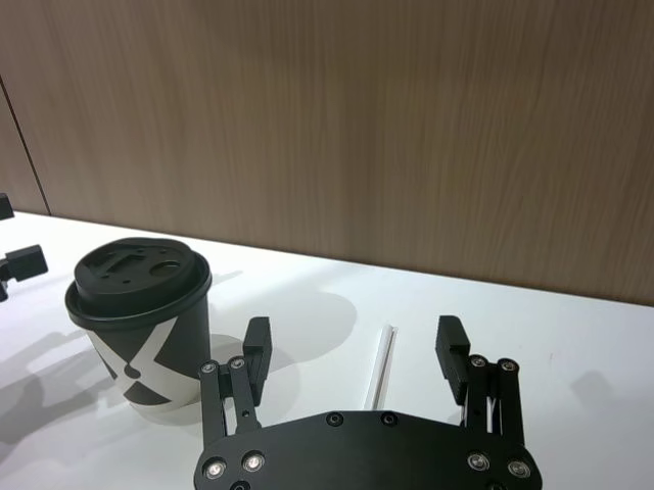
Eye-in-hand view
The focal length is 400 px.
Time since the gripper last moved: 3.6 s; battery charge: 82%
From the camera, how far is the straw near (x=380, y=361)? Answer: 32.4 cm.
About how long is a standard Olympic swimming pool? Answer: A standard Olympic swimming pool is 50 metres long.
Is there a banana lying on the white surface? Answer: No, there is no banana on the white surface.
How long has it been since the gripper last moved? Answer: It has been 3.6 seconds since the gripper last moved.
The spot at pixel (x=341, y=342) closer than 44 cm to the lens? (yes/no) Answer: Yes.
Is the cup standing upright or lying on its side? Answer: Standing upright
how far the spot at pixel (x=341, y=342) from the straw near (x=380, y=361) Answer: 4.0 cm.
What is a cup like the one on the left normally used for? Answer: It is normally used for holding a hot drink such as coffee.
